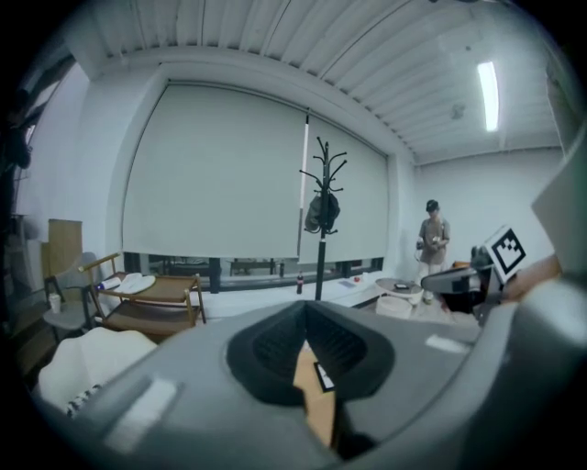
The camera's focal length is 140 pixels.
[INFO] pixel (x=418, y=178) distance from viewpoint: 2.24 m
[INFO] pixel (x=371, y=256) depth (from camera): 2.04 m
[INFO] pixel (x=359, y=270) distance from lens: 2.10 m
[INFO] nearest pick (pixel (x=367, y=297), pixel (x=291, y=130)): pixel (x=291, y=130)
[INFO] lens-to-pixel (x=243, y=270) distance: 1.35 m
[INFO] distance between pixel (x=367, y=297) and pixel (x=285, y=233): 1.47 m
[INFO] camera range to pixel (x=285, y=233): 1.39 m
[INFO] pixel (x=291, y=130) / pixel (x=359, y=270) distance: 2.20 m
